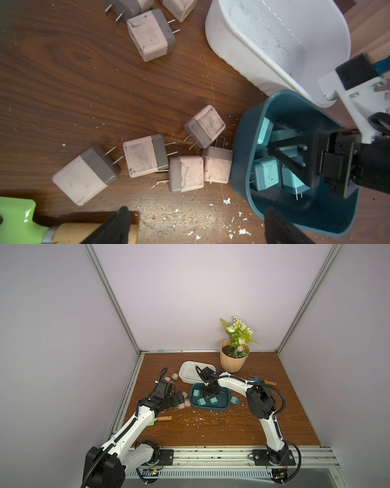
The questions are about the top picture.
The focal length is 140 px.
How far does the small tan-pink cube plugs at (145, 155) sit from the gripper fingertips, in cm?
8.8 cm
